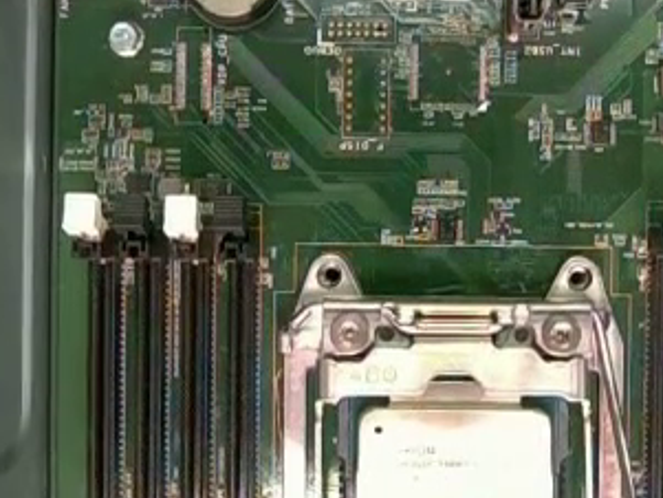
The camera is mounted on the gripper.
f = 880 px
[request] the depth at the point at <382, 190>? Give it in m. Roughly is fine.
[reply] 0.20 metres, roughly.
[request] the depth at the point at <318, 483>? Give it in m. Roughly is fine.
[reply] 0.20 metres, roughly.
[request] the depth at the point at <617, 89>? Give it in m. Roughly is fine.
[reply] 0.20 metres, roughly.
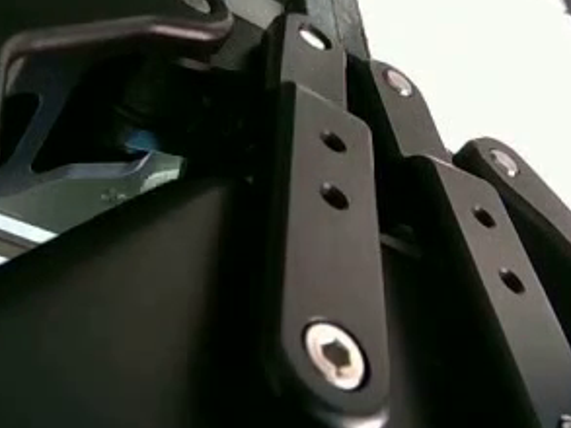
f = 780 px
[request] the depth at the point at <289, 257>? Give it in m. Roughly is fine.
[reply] 0.08 metres, roughly.
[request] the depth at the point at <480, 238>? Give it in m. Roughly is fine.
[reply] 0.10 metres, roughly.
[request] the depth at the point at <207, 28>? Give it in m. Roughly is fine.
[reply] 0.11 metres, roughly.
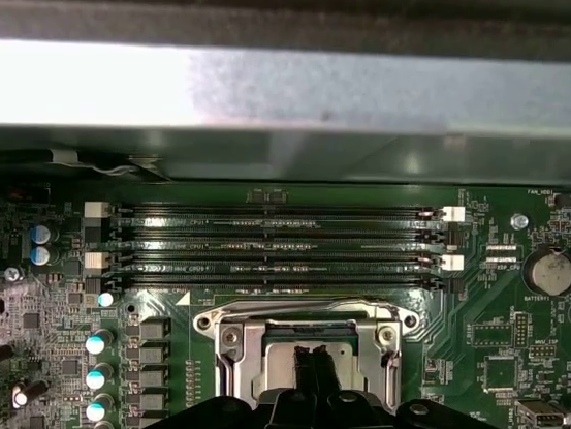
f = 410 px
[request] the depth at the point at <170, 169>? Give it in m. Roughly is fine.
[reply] 0.18 metres, roughly.
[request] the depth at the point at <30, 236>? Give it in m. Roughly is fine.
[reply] 0.17 metres, roughly.
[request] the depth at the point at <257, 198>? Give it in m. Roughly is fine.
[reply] 0.19 metres, roughly.
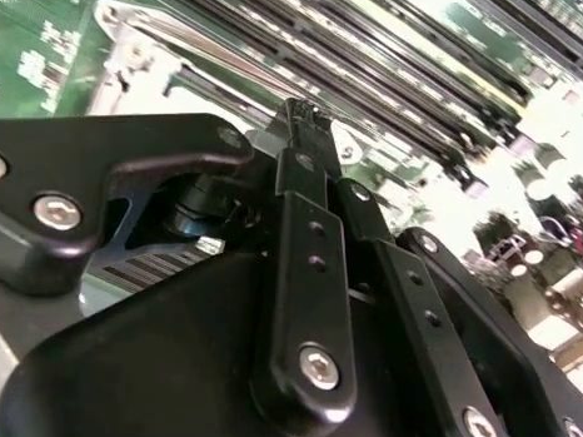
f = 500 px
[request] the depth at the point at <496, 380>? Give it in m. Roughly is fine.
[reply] 0.11 metres, roughly.
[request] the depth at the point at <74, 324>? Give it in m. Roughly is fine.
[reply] 0.07 metres, roughly.
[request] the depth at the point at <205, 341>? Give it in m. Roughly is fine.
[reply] 0.07 metres, roughly.
